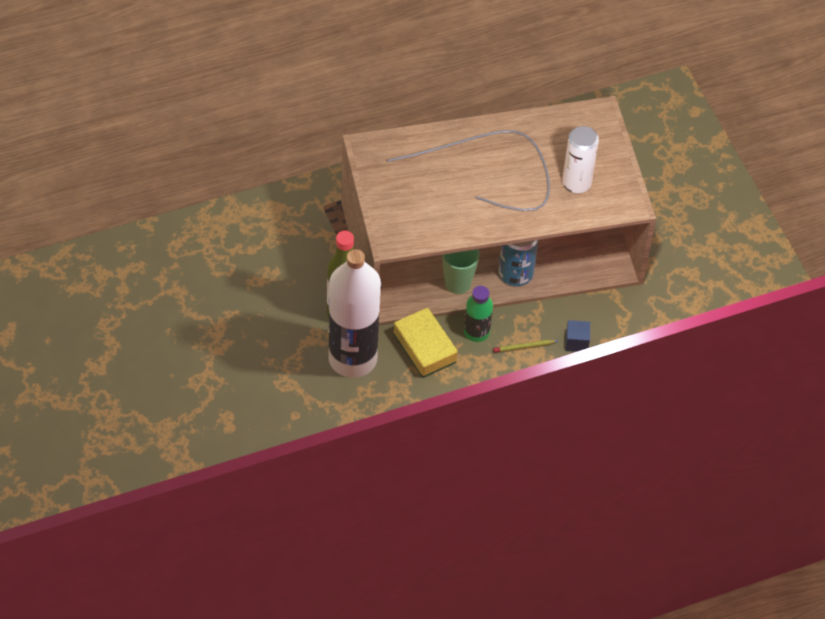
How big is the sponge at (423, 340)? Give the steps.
Physical size ≈ 11.6 cm
Opposite edges: (407, 316), (442, 368)
Size in pixels = √((442 − 407)² + (368 − 316)²) = 63 px
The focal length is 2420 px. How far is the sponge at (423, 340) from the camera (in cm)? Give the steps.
Distance from the camera = focal length × physical size ÷ size in pixels = 2420 × 11.6 ÷ 63 = 445.6 cm
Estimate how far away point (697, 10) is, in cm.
567.4
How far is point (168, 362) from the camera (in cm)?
434.5
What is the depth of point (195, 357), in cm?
435.3
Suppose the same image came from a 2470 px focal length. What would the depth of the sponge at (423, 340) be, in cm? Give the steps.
Distance from the camera = focal length × physical size ÷ size in pixels = 2470 × 11.6 ÷ 63 = 454.8 cm
